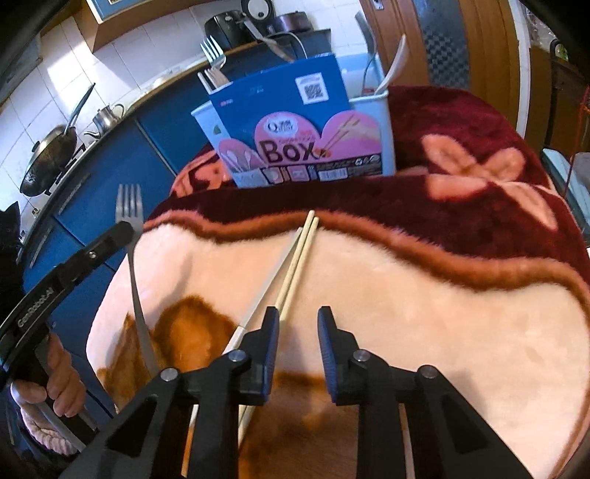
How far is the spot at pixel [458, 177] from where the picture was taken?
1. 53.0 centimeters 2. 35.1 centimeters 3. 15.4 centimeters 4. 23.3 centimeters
3
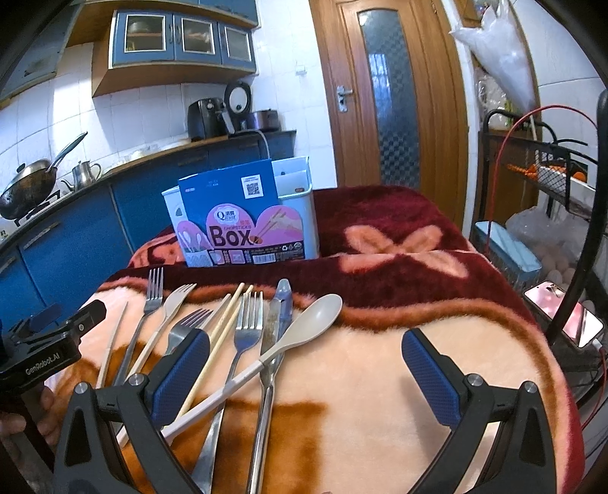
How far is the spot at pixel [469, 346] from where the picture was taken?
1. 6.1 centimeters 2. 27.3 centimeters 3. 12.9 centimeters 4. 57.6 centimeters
3
